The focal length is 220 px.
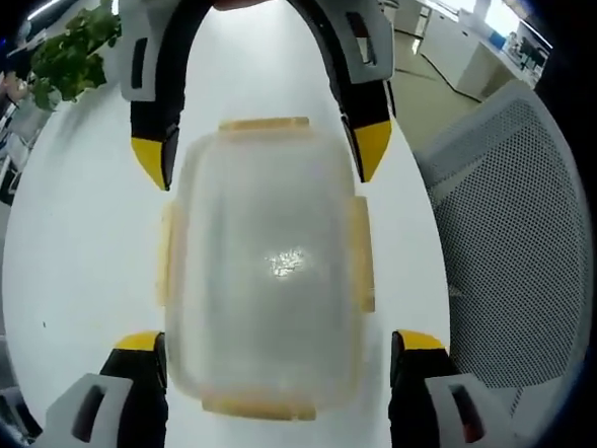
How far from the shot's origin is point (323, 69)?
26.4 centimetres

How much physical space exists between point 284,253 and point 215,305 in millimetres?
74

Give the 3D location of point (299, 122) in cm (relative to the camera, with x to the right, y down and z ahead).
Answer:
(0.2, -11.5, 22.5)

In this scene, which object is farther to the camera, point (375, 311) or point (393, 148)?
point (393, 148)

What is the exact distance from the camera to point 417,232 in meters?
0.186

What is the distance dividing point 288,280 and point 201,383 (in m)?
0.128

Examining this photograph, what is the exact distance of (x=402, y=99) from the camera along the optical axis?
1.309 metres

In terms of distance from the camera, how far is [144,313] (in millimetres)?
156

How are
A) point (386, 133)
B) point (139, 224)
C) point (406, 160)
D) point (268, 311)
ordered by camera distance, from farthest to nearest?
point (406, 160)
point (139, 224)
point (268, 311)
point (386, 133)

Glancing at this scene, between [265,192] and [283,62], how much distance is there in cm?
24.0

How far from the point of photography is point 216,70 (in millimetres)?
268

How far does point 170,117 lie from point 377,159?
0.123 meters

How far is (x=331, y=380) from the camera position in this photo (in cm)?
14.4

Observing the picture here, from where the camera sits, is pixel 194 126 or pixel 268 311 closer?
pixel 268 311

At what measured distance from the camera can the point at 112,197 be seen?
19.6 cm

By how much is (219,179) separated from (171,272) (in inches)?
3.95

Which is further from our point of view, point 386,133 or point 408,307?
point 408,307

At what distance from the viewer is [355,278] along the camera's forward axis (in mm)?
173

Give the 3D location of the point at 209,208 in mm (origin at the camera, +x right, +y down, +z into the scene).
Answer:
(-84, -15, 190)

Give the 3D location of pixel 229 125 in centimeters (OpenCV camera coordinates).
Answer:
(-7.9, -11.6, 22.4)

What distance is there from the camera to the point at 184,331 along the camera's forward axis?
154 mm

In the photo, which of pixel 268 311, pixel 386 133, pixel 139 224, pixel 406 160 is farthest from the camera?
pixel 406 160
